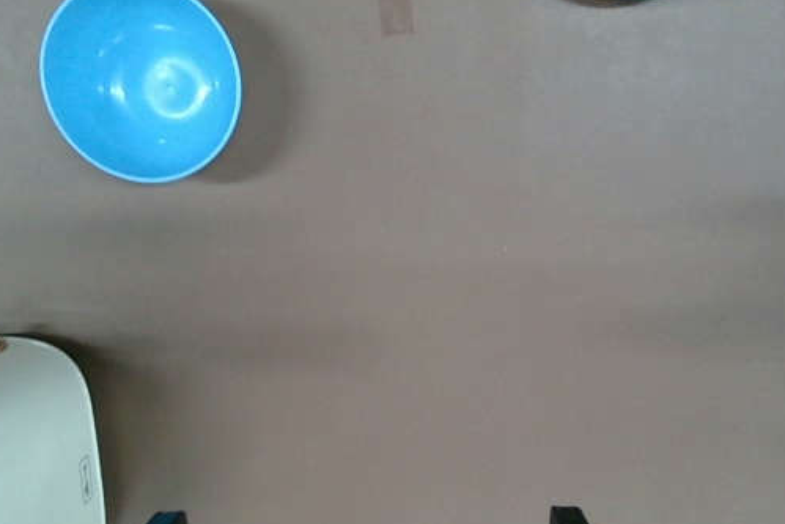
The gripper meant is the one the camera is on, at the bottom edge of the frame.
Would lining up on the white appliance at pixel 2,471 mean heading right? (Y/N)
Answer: N.
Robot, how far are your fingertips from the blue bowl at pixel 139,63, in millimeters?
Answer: 414 millimeters.
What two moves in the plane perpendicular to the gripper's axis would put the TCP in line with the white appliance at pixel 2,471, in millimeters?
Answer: 269 millimeters to the left / 83 millimeters down.
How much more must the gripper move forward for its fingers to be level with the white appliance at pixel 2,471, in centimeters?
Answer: 24.1 centimeters.
